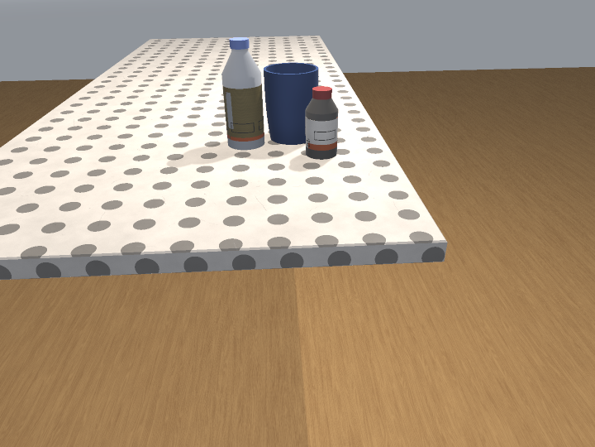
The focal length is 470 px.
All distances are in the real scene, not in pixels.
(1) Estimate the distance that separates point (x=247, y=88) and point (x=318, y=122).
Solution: 12.6 centimetres
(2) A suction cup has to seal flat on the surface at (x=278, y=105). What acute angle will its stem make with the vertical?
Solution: 88 degrees
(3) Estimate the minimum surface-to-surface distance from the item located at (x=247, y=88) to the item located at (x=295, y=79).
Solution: 0.7 centimetres
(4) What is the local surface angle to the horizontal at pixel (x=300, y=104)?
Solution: 88 degrees
